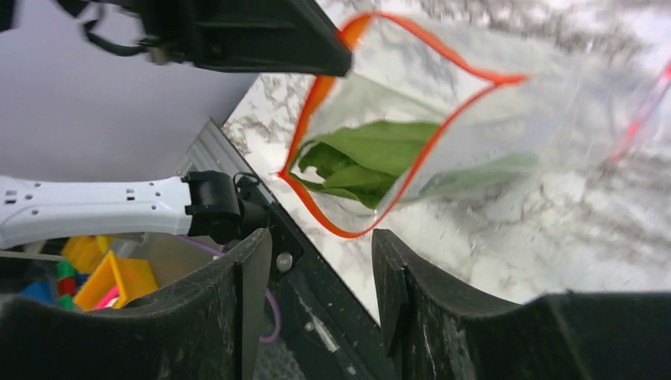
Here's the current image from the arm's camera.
The distance from the camera to the spot at pixel (394, 58) is 50.8 cm.
Between the spot at pixel (394, 58) and the spot at pixel (581, 246), the distance is 34.4 cm.
Straight-line distance, the spot at pixel (581, 256) to the spot at pixel (514, 101): 18.6 cm.
The range offset of the spot at pixel (426, 84) beyond the spot at pixel (514, 101) is 6.8 cm.
From where the picture was taken, the spot at pixel (581, 256) is about 33.0 cm away.
The spot at pixel (306, 335) is more remote from the camera than the spot at pixel (445, 308) by 40.5 cm.
